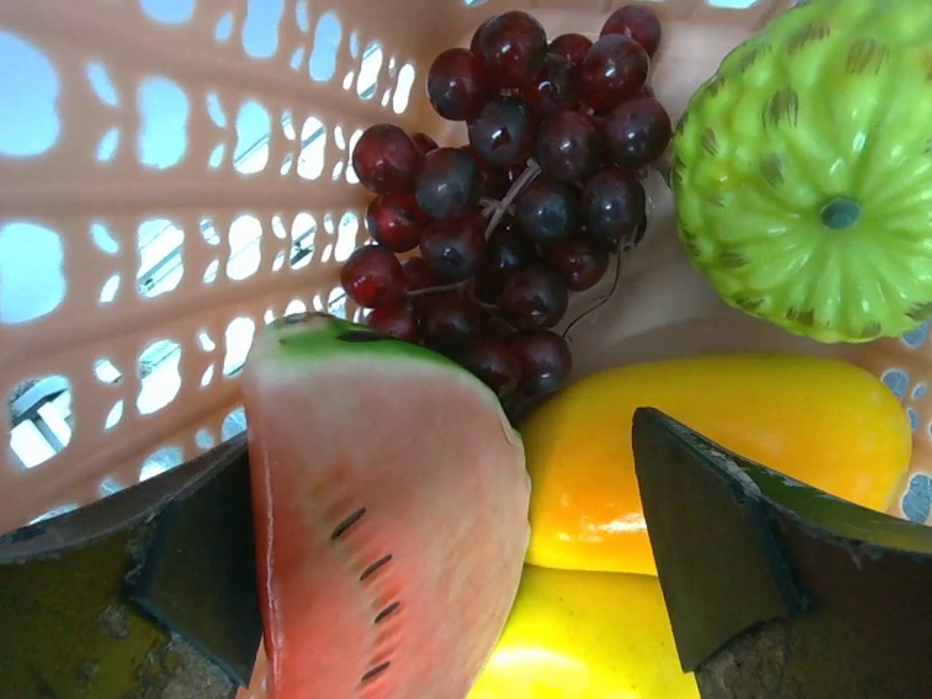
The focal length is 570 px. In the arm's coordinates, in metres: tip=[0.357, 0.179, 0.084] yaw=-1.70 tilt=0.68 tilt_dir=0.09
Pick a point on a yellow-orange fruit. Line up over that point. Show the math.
Yellow-orange fruit: pixel (787, 420)
Spot straight below the gripper: (465, 422)
Offset right in the picture: about 0.080 m
Offset up in the picture: about 0.003 m
Picture right, in the arm's axes = (cos(yaw), sin(yaw)) = (cos(-1.70), sin(-1.70)) = (-0.129, -0.992)
Picture up, in the arm's axes = (-sin(yaw), cos(yaw)) = (0.992, -0.129)
Move = offset right * picture right + offset up * picture up = 0.080 * (-0.129, -0.992) + 0.003 * (0.992, -0.129) = (-0.007, -0.080) m
New position = tip + move = (0.357, 0.179) + (-0.007, -0.080) = (0.350, 0.099) m
Distance to move = sqrt((-0.007)^2 + (-0.080)^2) = 0.080 m
Lined up before moving (within 0.02 m)? 0.080 >= 0.02, so no
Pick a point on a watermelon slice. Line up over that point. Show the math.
Watermelon slice: pixel (386, 495)
Spot straight below the gripper: (465, 422)
Offset right in the picture: about -0.009 m
Offset up in the picture: about -0.001 m
Picture right, in the arm's axes = (cos(yaw), sin(yaw)) = (cos(-1.70), sin(-1.70)) = (-0.129, -0.992)
Picture up, in the arm's axes = (-sin(yaw), cos(yaw)) = (0.992, -0.129)
Move = offset right * picture right + offset up * picture up = -0.009 * (-0.129, -0.992) + (-0.001) * (0.992, -0.129) = (0.000, 0.009) m
New position = tip + move = (0.357, 0.179) + (0.000, 0.009) = (0.357, 0.188) m
Distance to move = sqrt(0.000^2 + 0.009^2) = 0.009 m
Lined up before moving (within 0.02 m)? 0.009 < 0.02, so yes
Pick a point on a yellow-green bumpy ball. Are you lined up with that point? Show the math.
Yellow-green bumpy ball: pixel (801, 160)
Spot straight below the gripper: (465, 422)
Offset right in the picture: about 0.070 m
Offset up in the picture: about 0.062 m
Picture right, in the arm's axes = (cos(yaw), sin(yaw)) = (cos(-1.70), sin(-1.70)) = (-0.129, -0.992)
Picture up, in the arm's axes = (-sin(yaw), cos(yaw)) = (0.992, -0.129)
Move = offset right * picture right + offset up * picture up = 0.070 * (-0.129, -0.992) + 0.062 * (0.992, -0.129) = (0.052, -0.077) m
New position = tip + move = (0.357, 0.179) + (0.052, -0.077) = (0.409, 0.102) m
Distance to move = sqrt(0.052^2 + (-0.077)^2) = 0.093 m
Lined up (within 0.02 m)? 0.093 >= 0.02, so no
